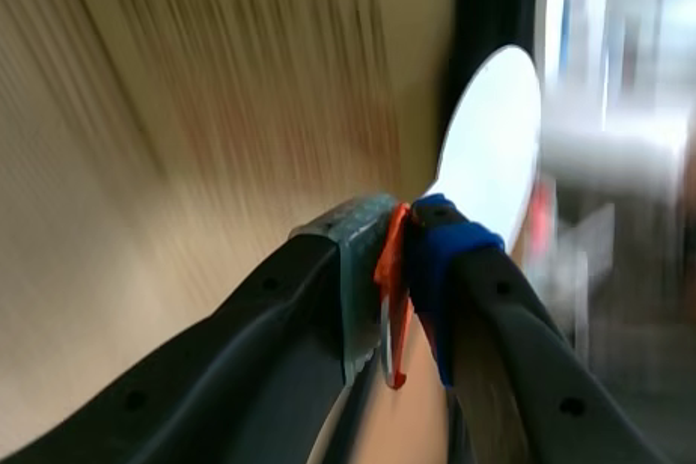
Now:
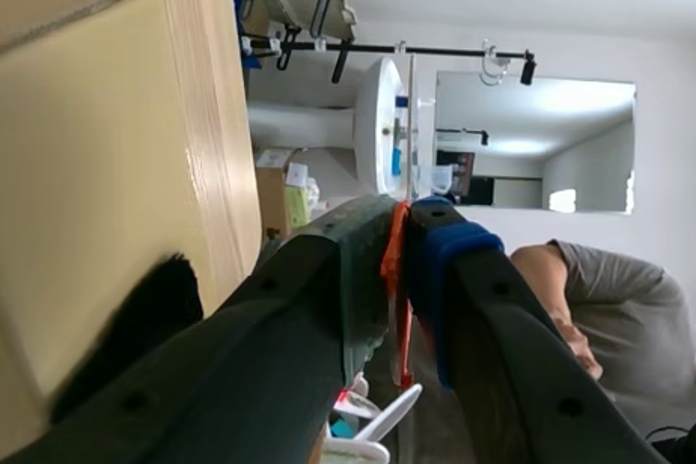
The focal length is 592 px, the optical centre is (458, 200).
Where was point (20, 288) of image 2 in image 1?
out of view
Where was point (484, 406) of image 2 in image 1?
on the gripper
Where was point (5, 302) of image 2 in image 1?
out of view
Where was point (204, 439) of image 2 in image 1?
on the gripper
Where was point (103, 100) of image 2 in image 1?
out of view
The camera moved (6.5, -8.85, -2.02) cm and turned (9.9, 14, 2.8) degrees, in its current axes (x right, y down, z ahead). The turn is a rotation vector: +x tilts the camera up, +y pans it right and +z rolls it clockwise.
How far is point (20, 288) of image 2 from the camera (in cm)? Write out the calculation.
Same point in image 1: out of view, so can't triangulate
Depth ≈ 12.7 cm
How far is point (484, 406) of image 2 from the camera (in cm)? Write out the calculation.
Same point in image 1: it moves with the camera, so can't triangulate
Depth ≈ 8.2 cm
